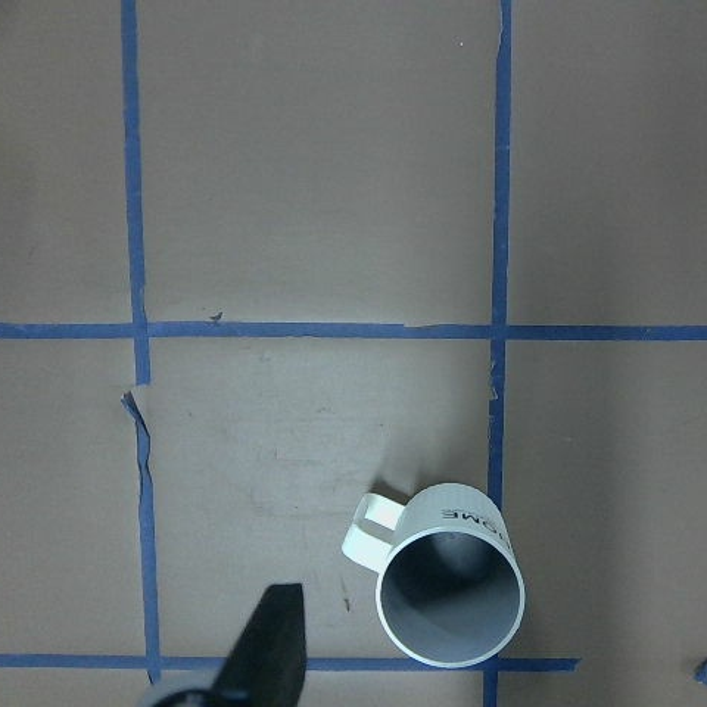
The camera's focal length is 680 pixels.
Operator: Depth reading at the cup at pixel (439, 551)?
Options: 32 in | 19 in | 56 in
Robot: 19 in
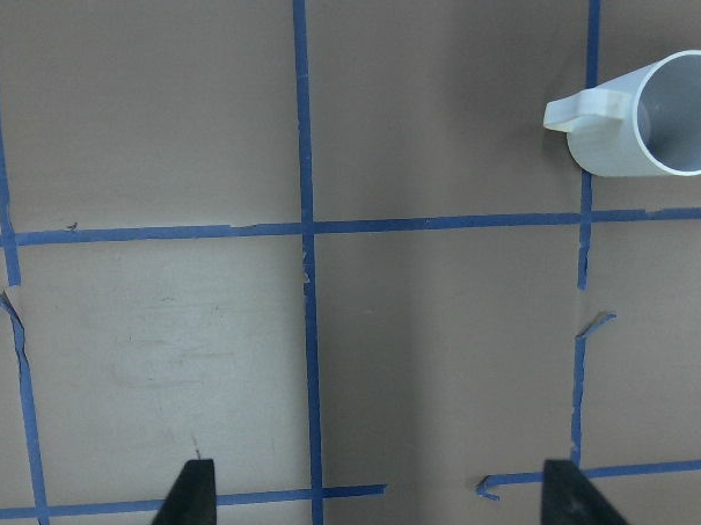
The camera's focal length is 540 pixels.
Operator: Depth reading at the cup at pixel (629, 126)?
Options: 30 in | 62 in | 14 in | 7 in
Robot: 14 in
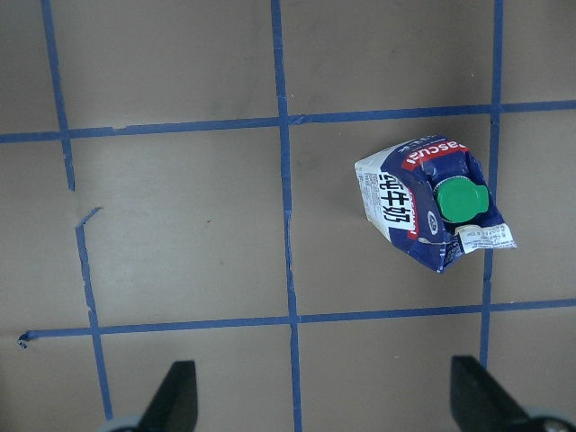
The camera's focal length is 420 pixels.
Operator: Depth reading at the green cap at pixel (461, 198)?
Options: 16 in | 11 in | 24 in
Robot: 11 in
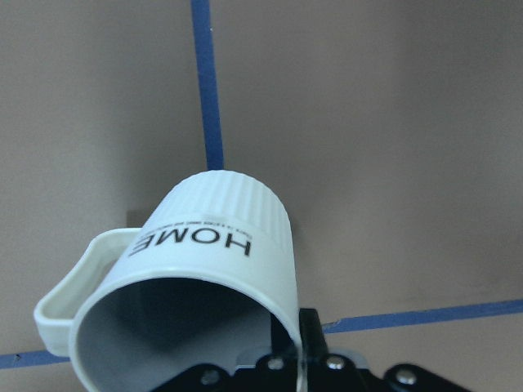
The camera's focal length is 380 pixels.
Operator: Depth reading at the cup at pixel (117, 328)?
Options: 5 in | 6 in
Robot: 6 in
